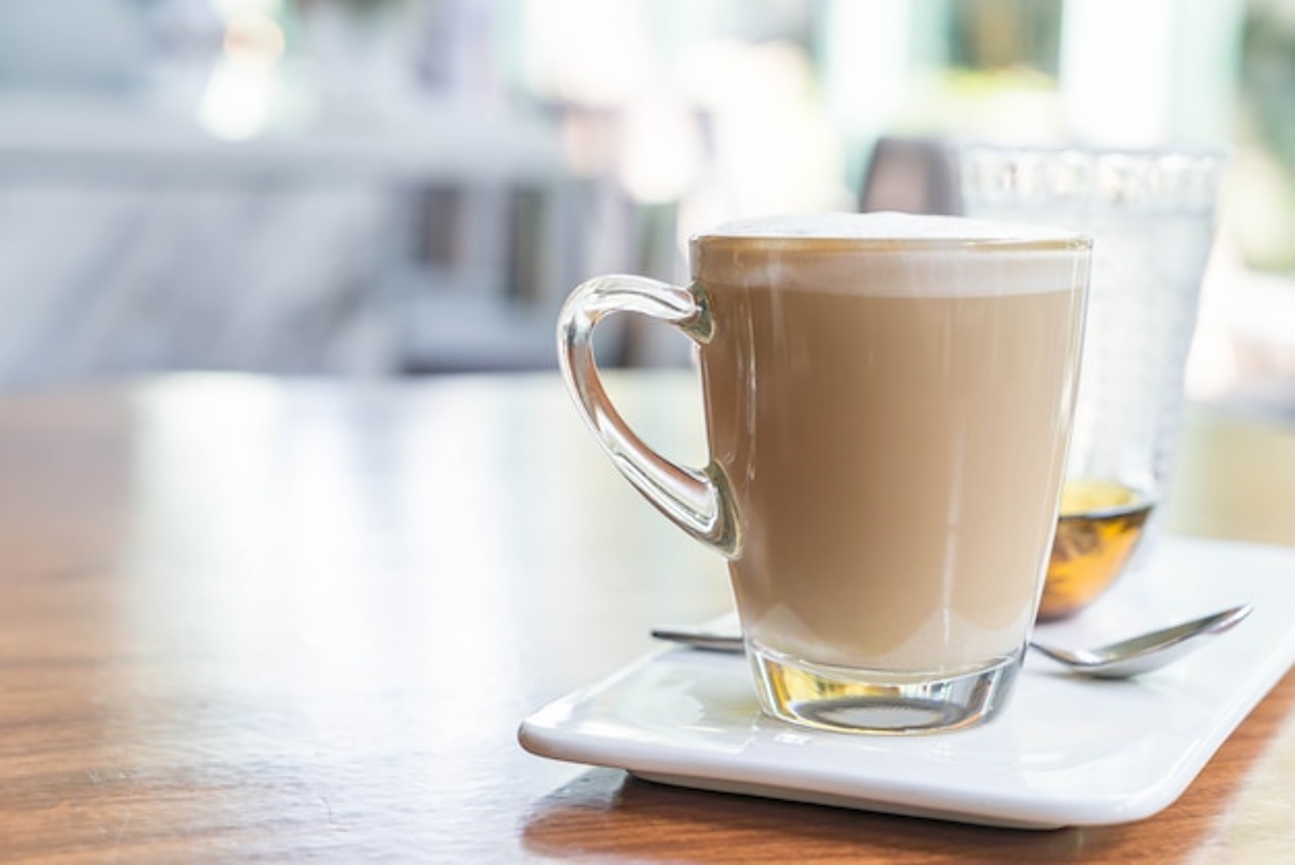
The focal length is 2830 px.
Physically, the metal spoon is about 131 mm in length.
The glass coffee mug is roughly 91 mm across.
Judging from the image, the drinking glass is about 114 mm long.
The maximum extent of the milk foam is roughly 80 mm.
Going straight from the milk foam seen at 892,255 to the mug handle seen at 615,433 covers 80 mm.
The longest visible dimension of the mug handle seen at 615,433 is 67 mm.
